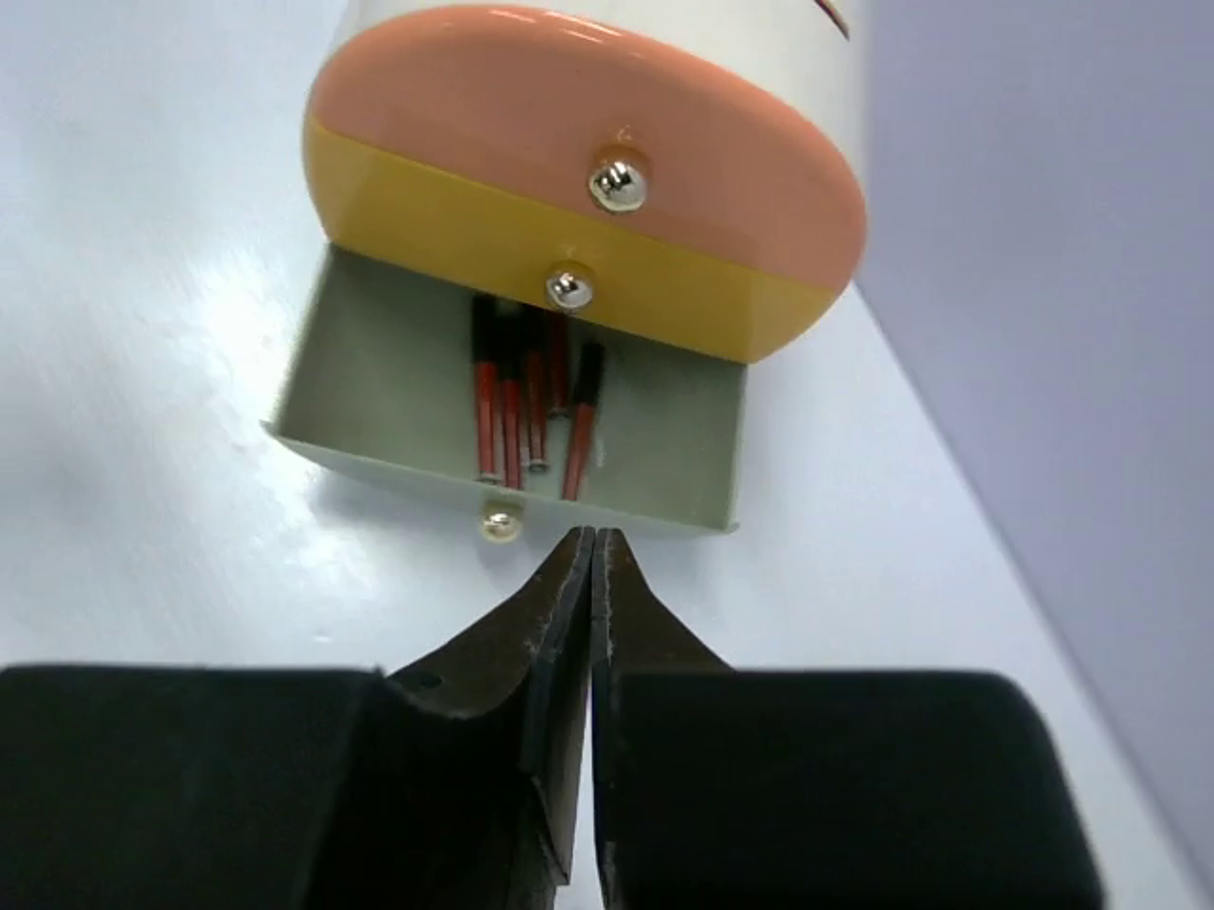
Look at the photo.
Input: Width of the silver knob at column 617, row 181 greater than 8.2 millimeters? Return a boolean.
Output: true
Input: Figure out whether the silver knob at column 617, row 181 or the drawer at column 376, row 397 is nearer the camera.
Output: silver knob
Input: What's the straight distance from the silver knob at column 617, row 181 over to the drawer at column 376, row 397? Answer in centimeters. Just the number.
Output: 19.1
